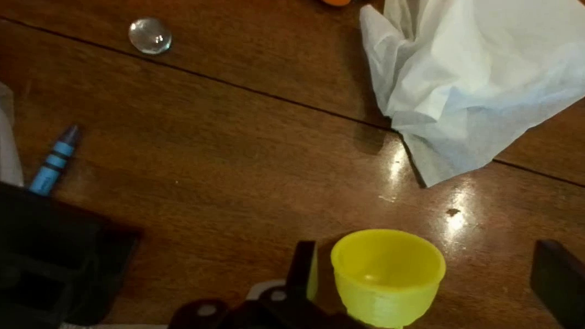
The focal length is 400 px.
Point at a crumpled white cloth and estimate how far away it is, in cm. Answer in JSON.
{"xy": [480, 82], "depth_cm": 23.6}
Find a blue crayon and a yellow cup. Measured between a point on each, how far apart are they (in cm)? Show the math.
Blue crayon: at (52, 165), depth ≈ 20.0 cm
Yellow cup: at (387, 297), depth ≈ 18.7 cm
Offset across the image ≈ 17.7 cm
Depth offset = 20.0 - 18.7 = 1.3 cm
Straight-line distance = sqrt(offset across the image^2 + depth offset^2) = sqrt(17.7^2 + 1.3^2) = 17.7 cm
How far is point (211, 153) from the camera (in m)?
0.229
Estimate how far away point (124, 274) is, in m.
0.208
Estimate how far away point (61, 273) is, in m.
0.140
